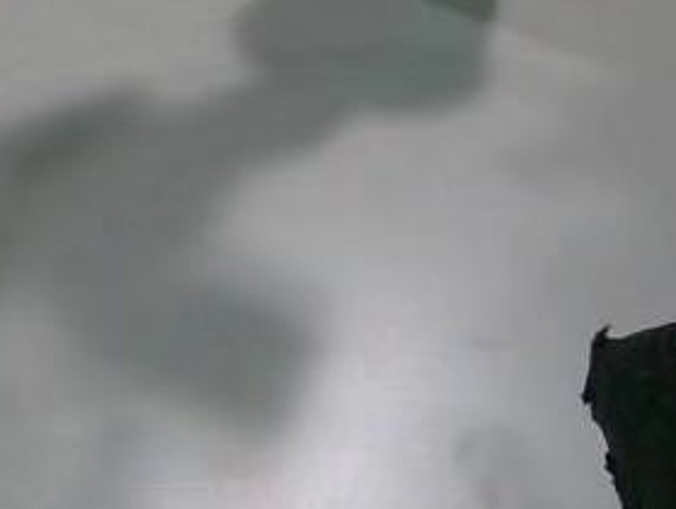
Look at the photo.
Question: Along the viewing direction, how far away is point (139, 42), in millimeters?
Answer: 341 mm

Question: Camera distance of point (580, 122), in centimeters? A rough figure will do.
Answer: 33 cm

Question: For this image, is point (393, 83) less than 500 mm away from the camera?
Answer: Yep

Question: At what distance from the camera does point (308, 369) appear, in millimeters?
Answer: 258 mm

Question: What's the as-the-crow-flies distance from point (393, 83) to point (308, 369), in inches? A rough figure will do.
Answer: 5 in

